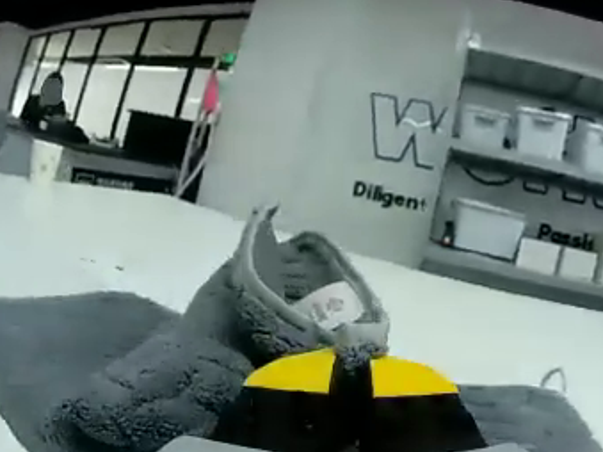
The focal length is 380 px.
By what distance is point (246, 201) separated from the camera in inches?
108.29

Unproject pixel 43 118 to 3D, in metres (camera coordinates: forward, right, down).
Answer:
(2.438, -2.120, -0.782)

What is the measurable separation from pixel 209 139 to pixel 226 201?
0.48m

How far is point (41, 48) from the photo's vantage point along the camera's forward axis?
195.88 inches

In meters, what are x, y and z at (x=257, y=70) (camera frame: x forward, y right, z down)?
(2.688, -0.358, -1.175)

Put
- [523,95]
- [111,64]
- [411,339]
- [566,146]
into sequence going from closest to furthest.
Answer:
[411,339] < [566,146] < [523,95] < [111,64]

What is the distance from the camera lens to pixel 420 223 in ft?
7.87

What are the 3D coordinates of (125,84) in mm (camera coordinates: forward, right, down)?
(4108, -2251, -1686)

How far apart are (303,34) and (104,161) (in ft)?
5.55

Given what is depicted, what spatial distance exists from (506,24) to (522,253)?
168.0 centimetres

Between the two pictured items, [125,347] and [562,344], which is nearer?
[125,347]

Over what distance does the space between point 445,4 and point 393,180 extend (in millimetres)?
1408

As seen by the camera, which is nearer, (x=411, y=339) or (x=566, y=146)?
(x=411, y=339)

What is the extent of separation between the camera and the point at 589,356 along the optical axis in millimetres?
352

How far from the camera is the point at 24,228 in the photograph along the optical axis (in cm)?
36.6

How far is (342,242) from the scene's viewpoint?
260.0cm

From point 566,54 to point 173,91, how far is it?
3.80 metres

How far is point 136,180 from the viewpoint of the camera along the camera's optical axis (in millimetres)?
2446

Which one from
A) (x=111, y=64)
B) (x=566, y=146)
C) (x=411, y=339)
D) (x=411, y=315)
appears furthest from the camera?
(x=111, y=64)

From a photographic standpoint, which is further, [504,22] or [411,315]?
[504,22]

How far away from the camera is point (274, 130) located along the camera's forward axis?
2.66 metres

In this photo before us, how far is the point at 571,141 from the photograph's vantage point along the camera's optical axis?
1.65 m

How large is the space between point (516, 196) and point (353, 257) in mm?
1869
